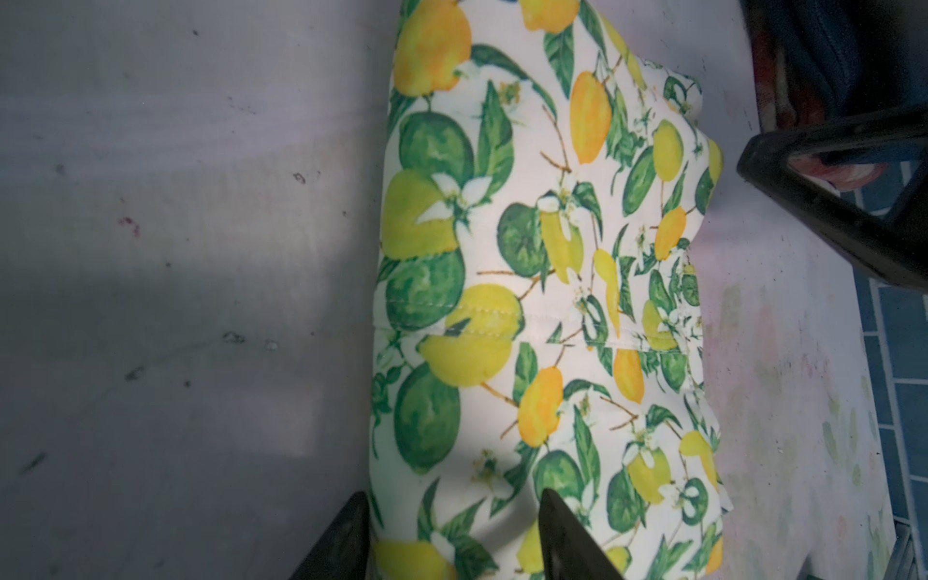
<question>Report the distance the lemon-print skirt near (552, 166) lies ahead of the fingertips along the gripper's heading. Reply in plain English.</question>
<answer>Along where the gripper points, the separation between its tips and the lemon-print skirt near (552, 166) is 4 cm.</answer>
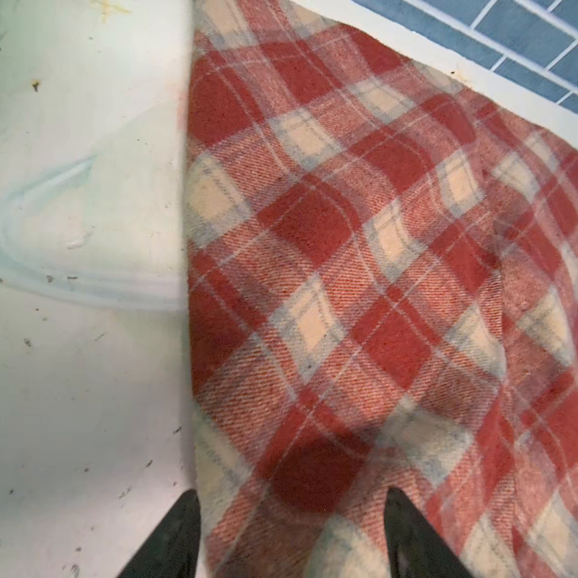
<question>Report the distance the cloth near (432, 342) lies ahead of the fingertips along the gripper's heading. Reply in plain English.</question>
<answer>Along where the gripper points, the separation between its tips and the cloth near (432, 342) is 12 cm.</answer>
